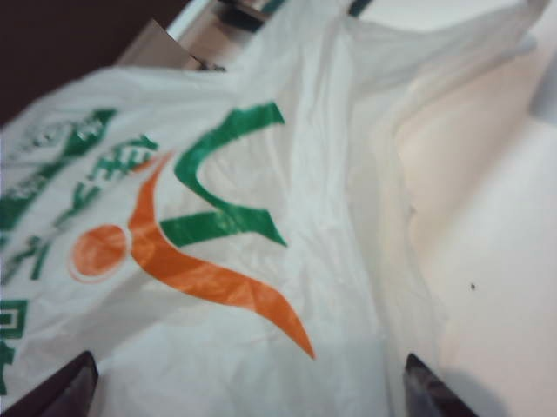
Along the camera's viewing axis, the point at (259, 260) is 11.3 centimeters out.
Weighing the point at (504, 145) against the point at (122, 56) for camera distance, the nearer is the point at (504, 145).
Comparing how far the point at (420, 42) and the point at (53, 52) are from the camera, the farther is the point at (53, 52).
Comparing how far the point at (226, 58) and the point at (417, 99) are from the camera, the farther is the point at (226, 58).
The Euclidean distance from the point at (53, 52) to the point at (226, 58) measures 17.5 centimeters.
